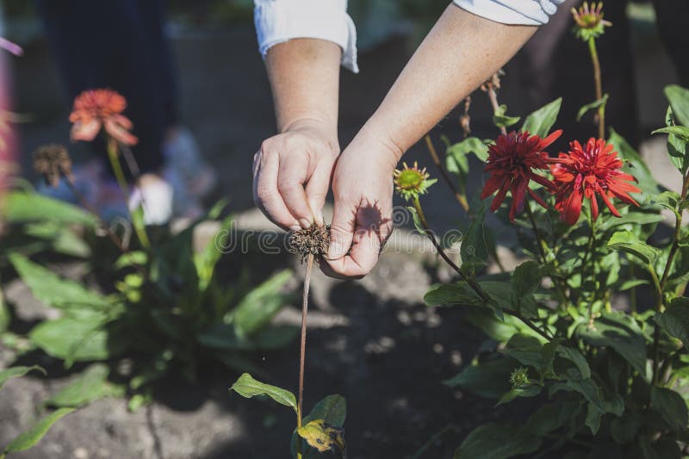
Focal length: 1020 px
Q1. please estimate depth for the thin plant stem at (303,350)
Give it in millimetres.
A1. 958

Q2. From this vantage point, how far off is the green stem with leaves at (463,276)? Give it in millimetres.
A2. 959

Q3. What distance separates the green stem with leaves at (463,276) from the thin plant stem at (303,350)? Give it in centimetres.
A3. 17

